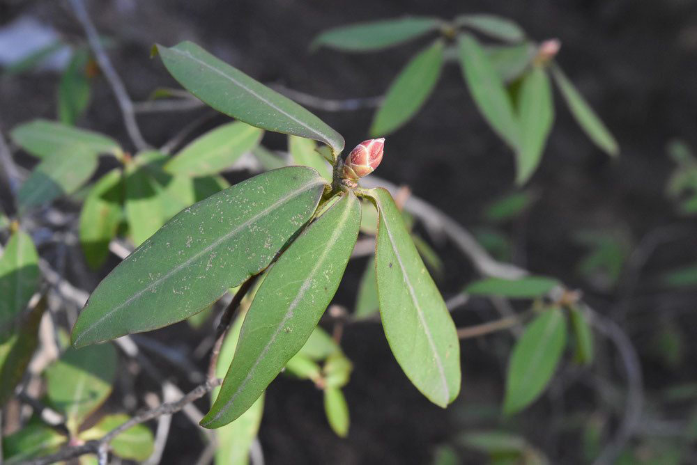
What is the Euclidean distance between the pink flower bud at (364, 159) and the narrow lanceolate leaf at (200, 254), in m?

0.058 m.

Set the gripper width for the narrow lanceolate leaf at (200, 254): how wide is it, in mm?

27 mm.

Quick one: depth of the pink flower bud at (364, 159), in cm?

25.9 cm.

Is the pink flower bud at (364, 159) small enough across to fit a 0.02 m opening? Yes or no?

Yes.

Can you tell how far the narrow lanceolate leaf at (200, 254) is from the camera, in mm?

252 mm.

